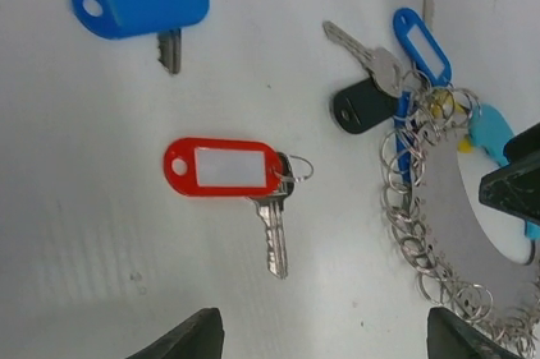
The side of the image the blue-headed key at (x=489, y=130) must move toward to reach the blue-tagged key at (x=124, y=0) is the left.
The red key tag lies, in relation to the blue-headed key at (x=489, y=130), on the left side of it in the image.
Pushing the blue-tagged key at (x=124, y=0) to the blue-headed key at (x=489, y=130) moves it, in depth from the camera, farther
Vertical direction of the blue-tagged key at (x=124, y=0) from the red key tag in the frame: up
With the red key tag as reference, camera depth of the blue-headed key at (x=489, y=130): farther.
